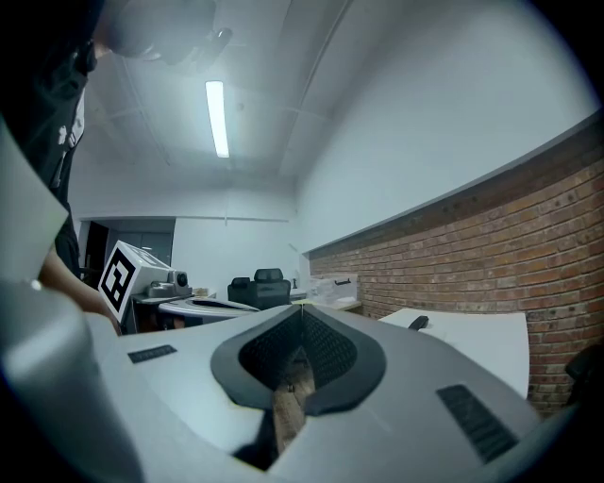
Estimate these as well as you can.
**What's the distance from my viewpoint to the spot at pixel (277, 208)? Answer in meters.**
2.91

**What's the distance from my viewpoint to the spot at pixel (387, 126)? Answer in meters.**
0.84

**What's the distance from my viewpoint to the spot at pixel (195, 272)? Answer in meters.**
2.14

**What's the distance from my viewpoint to the spot at pixel (203, 187)? Answer in meters.**
2.46

**What's the distance from my viewpoint to the spot at pixel (377, 288)? Answer in meters.**
1.15

**What's the distance from my viewpoint to the spot at pixel (199, 160)? Answer in meters.**
2.32

